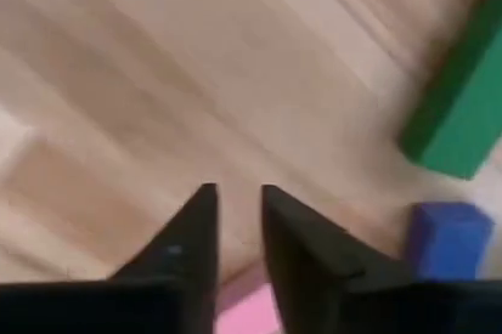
**Question:** Imagine wiping the image blank with a sideways stroke beginning at the left border. Does the blue block at column 446, row 241 vanish ahead of the centre point?
**Answer:** no

**Question:** Someone facing the camera is told to glance toward the blue block at column 446, row 241. With 12 o'clock straight ahead, should they glance nearer 3 o'clock or 9 o'clock?
**Answer:** 9 o'clock

**Question:** Which direction, left or right, in the image should the pink block at column 246, row 321 be carried to place it onto the green block at column 495, row 54?
**Answer:** right

**Question:** If this picture were rotated 90 degrees counterclockwise, which of the green block at column 495, row 54 or the blue block at column 446, row 241 would be further left?
**Answer:** the green block

**Question:** Plotting raw top-origin pixel (x, y) centers on a standard y-up chart, which point sits nearer the chart's top, the pink block at column 246, row 321 or the green block at column 495, row 54?
**Answer:** the pink block

**Question:** If the green block at column 495, row 54 were pushed straight away from the pink block at column 246, row 321, which way would it move from the camera's view, right or left?
**Answer:** right

